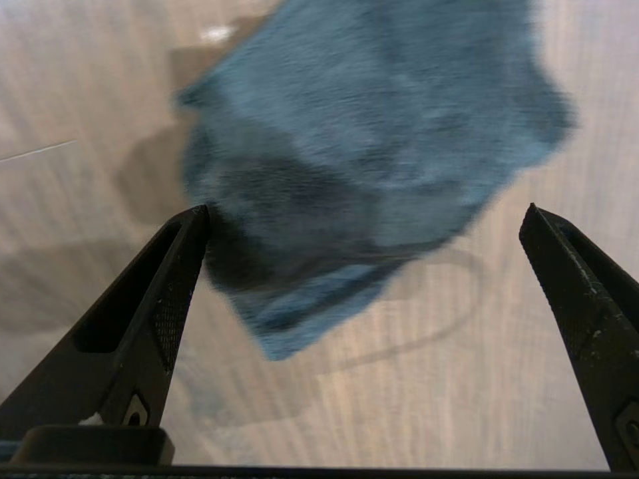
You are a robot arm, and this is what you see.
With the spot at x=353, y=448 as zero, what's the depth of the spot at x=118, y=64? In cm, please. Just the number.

-13.3

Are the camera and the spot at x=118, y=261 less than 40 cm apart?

Yep

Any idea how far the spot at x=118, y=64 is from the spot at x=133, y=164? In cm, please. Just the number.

3.5

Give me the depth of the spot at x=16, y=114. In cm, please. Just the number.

14.8

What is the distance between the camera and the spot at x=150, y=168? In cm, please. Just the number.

16.5

